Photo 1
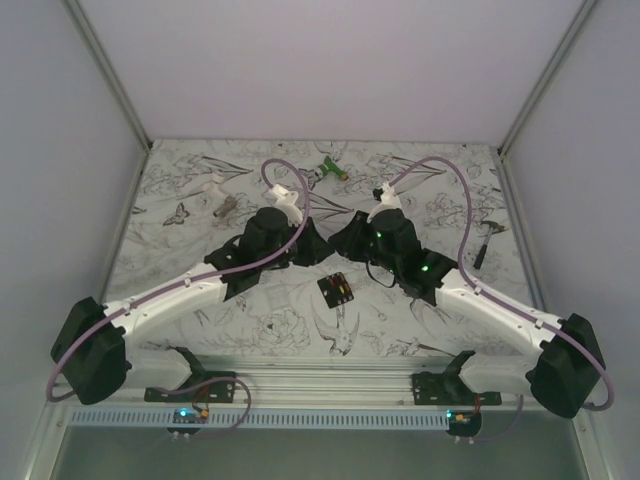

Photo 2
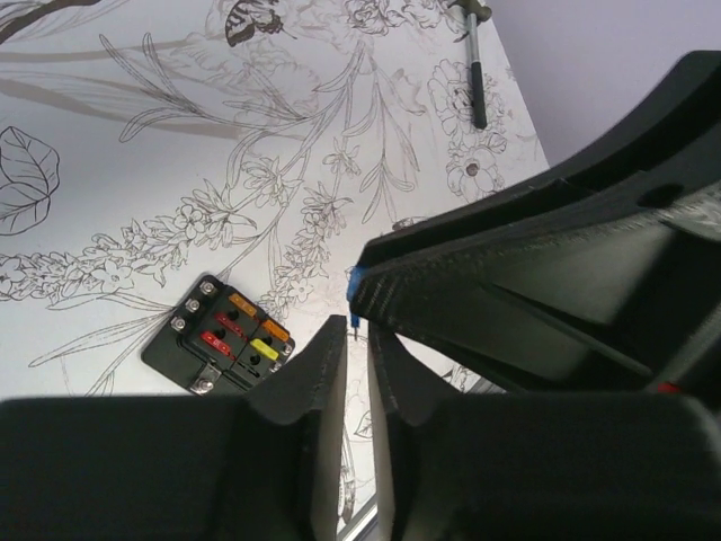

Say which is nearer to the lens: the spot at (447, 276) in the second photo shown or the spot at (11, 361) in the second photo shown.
The spot at (447, 276) in the second photo shown
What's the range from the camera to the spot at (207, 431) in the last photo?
~3.2 cm
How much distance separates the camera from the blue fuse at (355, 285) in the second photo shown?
~13.1 cm
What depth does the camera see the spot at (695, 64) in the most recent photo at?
~12.6 cm
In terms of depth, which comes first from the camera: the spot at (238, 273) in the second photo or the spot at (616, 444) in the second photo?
The spot at (616, 444) in the second photo
